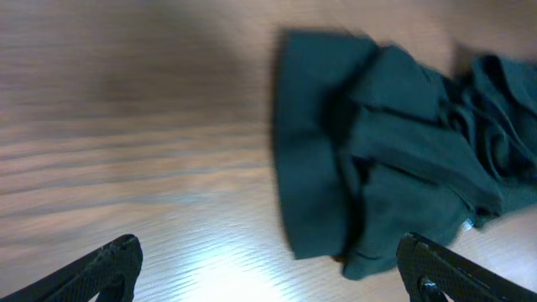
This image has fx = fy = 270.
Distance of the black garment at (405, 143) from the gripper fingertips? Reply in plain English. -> 6.0in from the fingertips.
